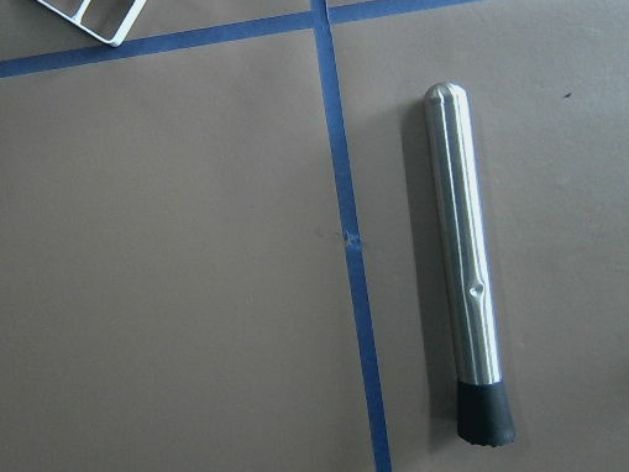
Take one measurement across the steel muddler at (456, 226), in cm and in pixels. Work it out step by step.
Physical size ≈ 20.9 cm
Edges: (437, 84), (487, 445)
Size in the image = √((487 - 437)² + (445 - 84)²) = 364 px
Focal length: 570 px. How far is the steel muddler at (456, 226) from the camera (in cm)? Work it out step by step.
Depth = focal length · physical size / size in the image = 570 · 20.9 / 364 = 32.7 cm
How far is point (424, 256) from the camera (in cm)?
34.5
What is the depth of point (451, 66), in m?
0.337
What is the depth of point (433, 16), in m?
0.336
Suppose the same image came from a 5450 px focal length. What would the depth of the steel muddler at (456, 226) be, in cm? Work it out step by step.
Depth = focal length · physical size / size in the image = 5450 · 20.9 / 364 = 312.9 cm
